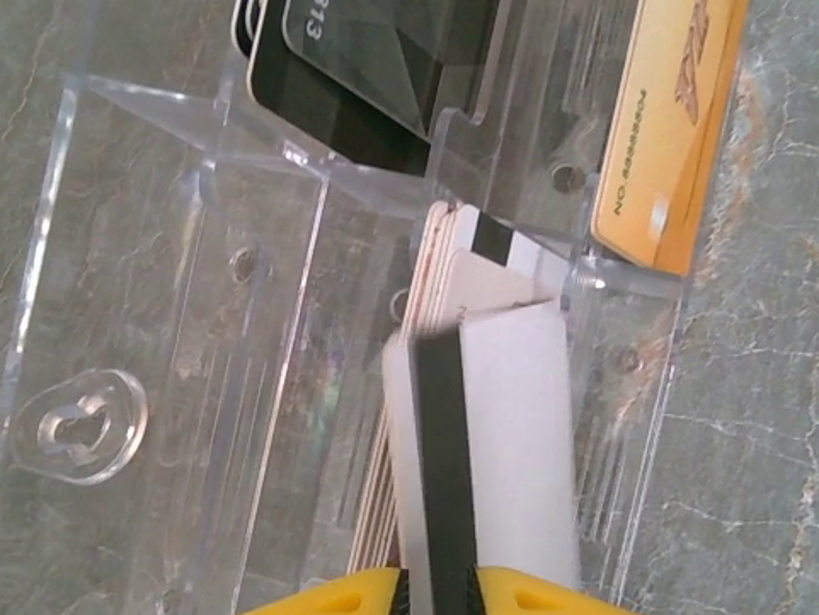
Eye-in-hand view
The way the white card at (511, 433) must go, vertically in the frame, to land at the gold card at (675, 109) is up.
Horizontally in the image, the white card at (511, 433) is, relative to the gold card at (675, 109), to the left.
